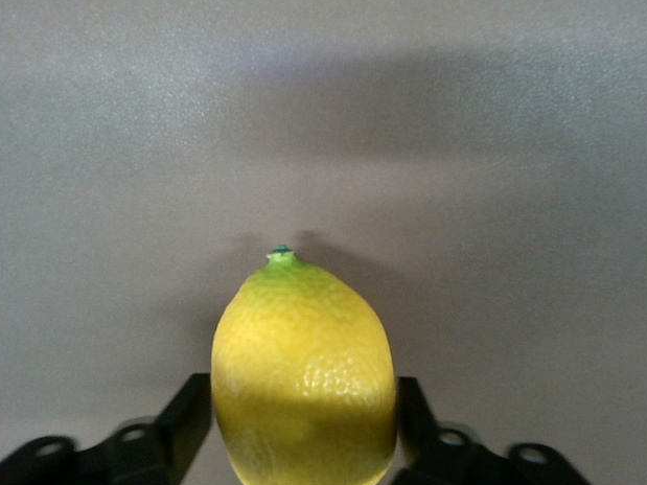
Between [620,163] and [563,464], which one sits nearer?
[563,464]

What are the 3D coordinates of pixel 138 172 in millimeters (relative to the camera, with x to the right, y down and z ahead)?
(-67, -25, 148)

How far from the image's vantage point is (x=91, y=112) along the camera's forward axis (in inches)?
5.58

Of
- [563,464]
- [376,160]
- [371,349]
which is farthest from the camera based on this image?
[376,160]

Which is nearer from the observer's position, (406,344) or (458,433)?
(458,433)

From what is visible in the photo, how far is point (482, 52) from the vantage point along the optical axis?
0.444ft

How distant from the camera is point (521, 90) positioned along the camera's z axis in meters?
0.139

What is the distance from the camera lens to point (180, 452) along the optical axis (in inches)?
4.83

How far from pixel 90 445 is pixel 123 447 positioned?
113 mm

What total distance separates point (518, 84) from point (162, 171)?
0.425 ft

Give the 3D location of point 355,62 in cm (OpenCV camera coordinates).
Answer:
(1.1, -6.0, 13.6)

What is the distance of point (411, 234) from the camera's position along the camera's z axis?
0.156 meters

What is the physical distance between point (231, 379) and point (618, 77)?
16.2cm

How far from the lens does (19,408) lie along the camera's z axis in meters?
0.183

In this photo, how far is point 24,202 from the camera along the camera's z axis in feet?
0.499

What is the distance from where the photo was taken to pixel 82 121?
0.468 feet

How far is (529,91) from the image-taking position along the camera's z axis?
0.139 metres

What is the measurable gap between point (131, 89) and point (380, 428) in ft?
0.453

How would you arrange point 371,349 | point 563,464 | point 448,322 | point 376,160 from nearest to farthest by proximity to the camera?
point 563,464 → point 371,349 → point 376,160 → point 448,322

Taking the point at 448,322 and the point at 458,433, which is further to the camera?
the point at 448,322

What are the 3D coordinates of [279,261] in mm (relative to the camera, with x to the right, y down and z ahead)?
(-15, 7, 138)

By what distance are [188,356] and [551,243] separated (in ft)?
0.514

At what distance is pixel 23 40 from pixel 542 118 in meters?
0.177
